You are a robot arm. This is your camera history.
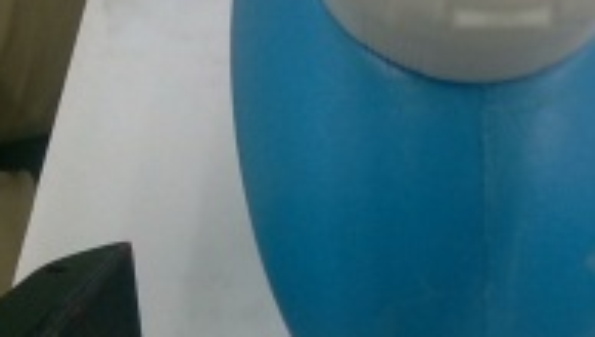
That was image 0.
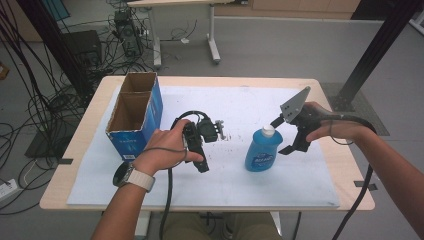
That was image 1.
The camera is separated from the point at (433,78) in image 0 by 6 centimeters.
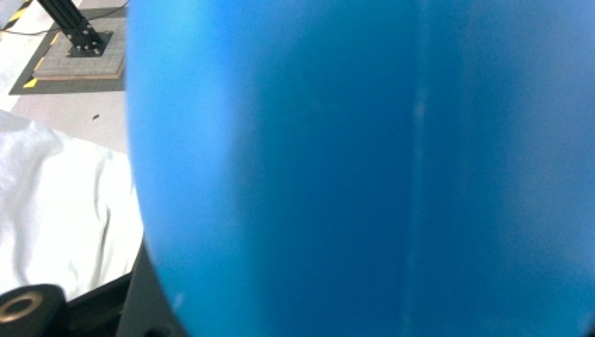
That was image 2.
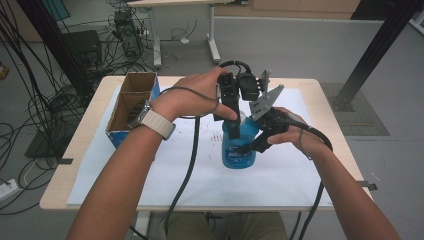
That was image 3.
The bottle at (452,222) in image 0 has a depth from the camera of 7 centimeters.
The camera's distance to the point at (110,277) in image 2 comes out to 34 centimeters.
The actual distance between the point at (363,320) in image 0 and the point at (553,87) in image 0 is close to 3 centimeters.
